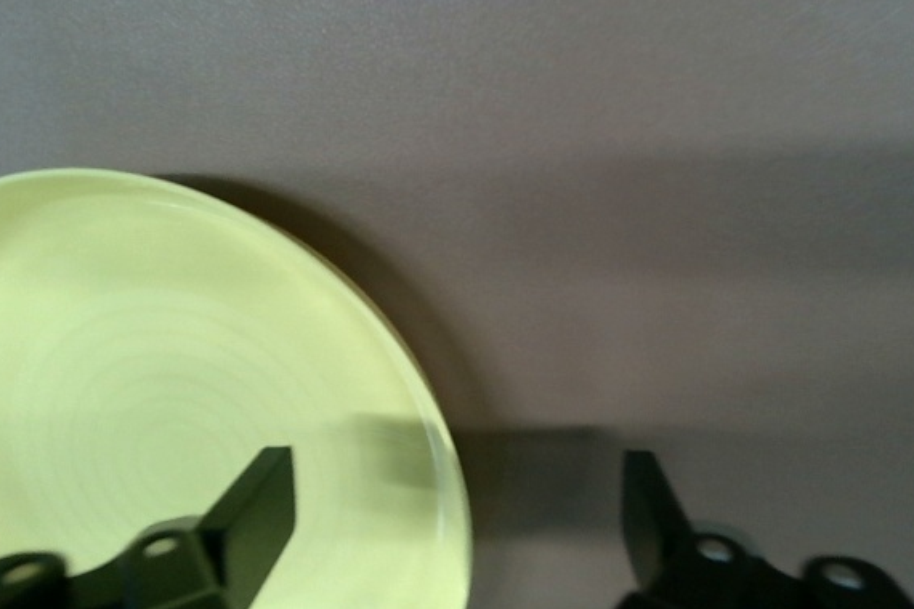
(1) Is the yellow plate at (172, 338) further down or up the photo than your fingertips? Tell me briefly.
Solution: The yellow plate at (172, 338) is further up in the photo.
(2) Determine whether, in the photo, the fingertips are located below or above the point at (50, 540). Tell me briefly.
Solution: The fingertips appear above the point at (50, 540) in the photo.
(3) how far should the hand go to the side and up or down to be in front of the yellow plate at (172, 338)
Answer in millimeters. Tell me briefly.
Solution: 81 millimeters left and 33 millimeters up.
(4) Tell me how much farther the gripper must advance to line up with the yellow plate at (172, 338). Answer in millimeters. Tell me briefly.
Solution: Close to 11 millimeters.
